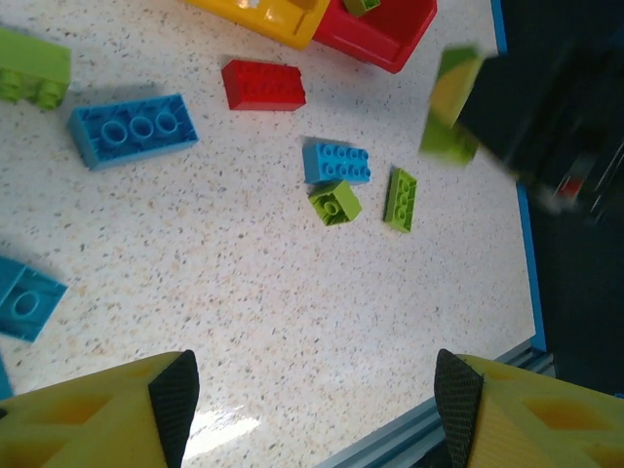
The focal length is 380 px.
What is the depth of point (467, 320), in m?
0.485
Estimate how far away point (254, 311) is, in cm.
28.4
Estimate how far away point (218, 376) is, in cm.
26.0
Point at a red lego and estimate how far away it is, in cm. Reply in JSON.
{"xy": [263, 85], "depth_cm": 28.9}
